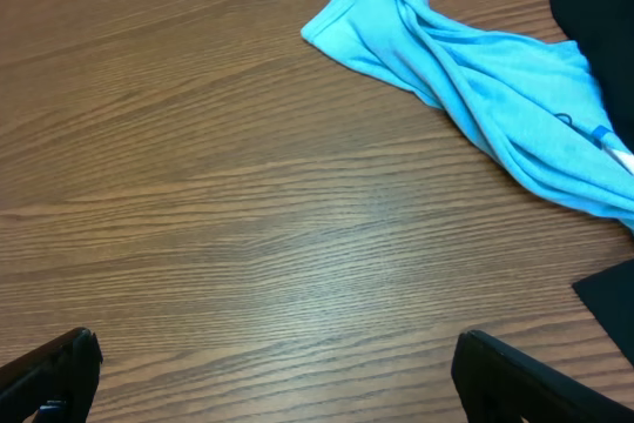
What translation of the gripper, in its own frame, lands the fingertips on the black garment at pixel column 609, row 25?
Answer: Right: 28.6 centimetres, up: 8.1 centimetres, forward: 29.3 centimetres.
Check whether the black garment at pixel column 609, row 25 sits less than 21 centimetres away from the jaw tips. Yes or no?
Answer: No.
